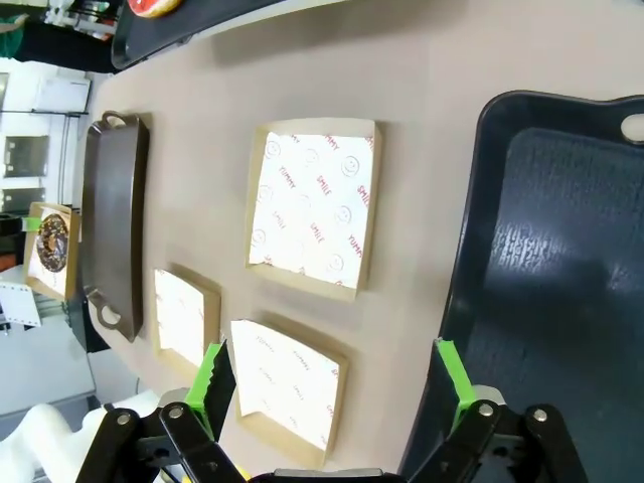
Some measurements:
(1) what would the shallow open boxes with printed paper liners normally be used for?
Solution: They're normally used for packing or serving food such as baked goods.
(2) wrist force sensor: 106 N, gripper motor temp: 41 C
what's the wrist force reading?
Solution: The wrist force sensor reads 106 N.
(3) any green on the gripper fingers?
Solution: Yes, both fingers have bright green parts.
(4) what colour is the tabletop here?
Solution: beige / light tan
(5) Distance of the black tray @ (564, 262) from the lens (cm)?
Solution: Approx. 21.3 centimeters
